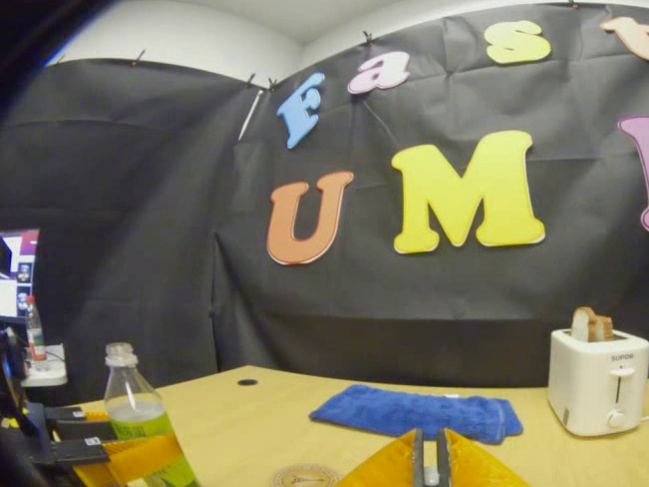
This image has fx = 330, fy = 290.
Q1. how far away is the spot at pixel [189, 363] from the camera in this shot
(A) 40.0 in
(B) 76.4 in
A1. A

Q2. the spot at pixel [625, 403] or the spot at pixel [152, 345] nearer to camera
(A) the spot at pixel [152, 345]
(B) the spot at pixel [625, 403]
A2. B

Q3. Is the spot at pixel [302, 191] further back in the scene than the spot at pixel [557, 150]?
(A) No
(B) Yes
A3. B

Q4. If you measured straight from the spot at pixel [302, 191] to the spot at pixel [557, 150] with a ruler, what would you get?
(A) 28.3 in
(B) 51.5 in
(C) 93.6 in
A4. A

